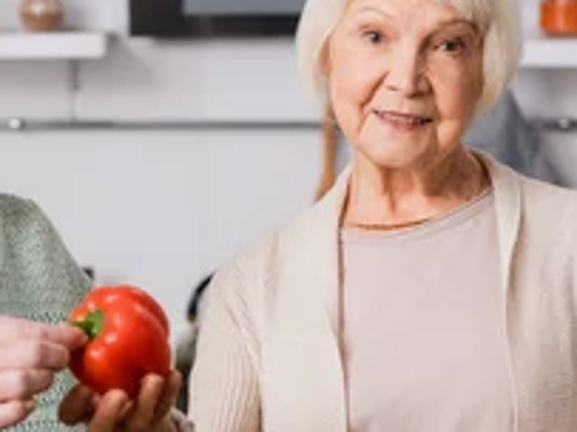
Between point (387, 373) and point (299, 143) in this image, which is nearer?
point (387, 373)

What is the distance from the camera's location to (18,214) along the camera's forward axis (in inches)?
82.1

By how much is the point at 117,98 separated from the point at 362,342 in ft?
7.33

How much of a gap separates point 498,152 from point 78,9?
0.83m

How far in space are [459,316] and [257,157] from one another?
7.29 feet

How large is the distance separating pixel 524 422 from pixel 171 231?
234 cm

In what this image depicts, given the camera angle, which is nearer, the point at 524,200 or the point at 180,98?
the point at 524,200

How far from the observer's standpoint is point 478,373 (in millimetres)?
2091

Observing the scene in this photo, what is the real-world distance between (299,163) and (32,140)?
507 millimetres

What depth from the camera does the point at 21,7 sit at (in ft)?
13.5

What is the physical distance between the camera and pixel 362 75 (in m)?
2.09

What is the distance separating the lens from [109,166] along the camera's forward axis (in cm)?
434

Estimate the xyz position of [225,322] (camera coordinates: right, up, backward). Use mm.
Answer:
(-59, -101, -2162)

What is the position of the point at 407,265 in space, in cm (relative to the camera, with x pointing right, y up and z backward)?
(11, -5, -215)

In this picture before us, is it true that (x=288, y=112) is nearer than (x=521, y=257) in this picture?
No

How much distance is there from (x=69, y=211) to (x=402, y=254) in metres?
2.25

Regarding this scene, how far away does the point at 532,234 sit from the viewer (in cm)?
214

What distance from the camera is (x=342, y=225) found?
219 cm

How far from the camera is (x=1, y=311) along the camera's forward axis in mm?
1980

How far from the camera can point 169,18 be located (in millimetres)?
4197

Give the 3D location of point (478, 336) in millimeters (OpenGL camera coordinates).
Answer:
(175, -111, -2113)
